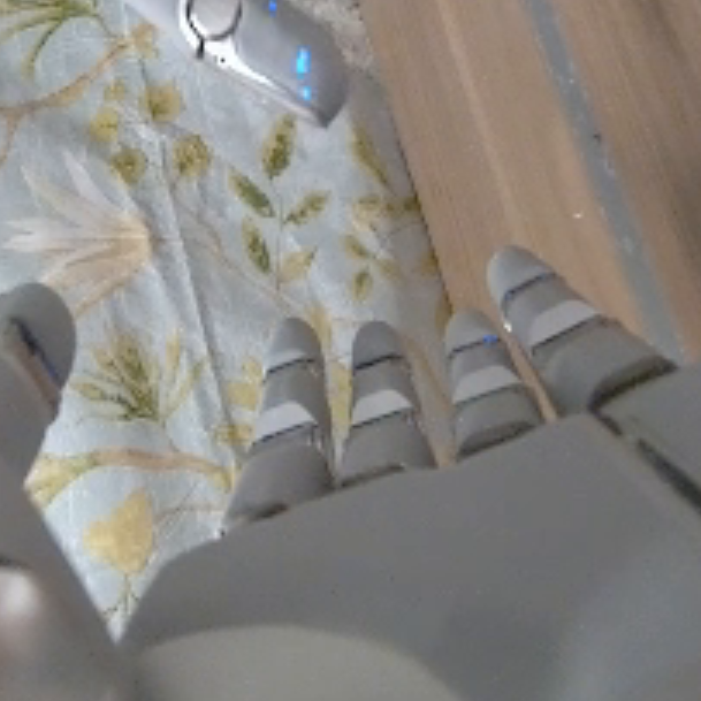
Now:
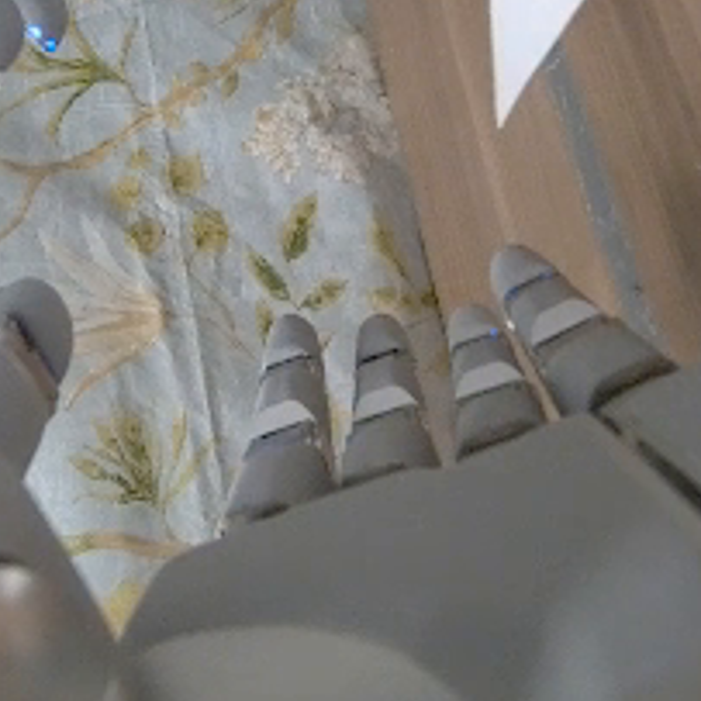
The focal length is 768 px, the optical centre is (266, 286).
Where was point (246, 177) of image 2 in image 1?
[224, 101]
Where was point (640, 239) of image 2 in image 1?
[595, 89]
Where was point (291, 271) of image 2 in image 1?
[274, 187]
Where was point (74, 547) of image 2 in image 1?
[81, 466]
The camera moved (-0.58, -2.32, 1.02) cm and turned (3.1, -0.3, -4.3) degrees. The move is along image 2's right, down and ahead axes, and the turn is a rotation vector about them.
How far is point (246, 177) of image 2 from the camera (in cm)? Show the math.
Same point in image 1: (224, 101)
Lens distortion: small, but non-square pixels can throw off triangulation
Depth ≈ 55.0 cm
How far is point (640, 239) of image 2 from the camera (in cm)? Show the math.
Same point in image 1: (595, 89)
Lens distortion: small, but non-square pixels can throw off triangulation
Depth ≈ 24.0 cm
